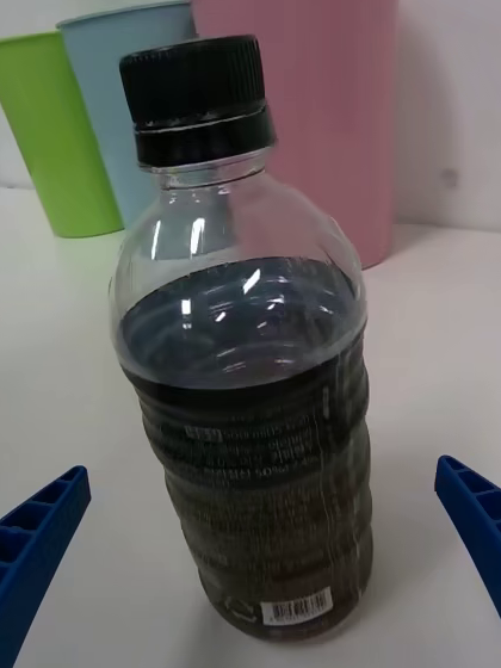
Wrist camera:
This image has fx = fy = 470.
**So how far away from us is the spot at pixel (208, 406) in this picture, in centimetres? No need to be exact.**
11 centimetres

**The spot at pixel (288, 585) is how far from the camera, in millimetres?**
140 millimetres

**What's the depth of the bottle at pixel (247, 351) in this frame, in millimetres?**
103 millimetres

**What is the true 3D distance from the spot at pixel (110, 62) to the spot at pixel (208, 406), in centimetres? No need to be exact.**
42 centimetres

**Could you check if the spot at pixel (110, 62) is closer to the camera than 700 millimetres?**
yes

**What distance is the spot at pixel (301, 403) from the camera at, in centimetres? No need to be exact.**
11 centimetres

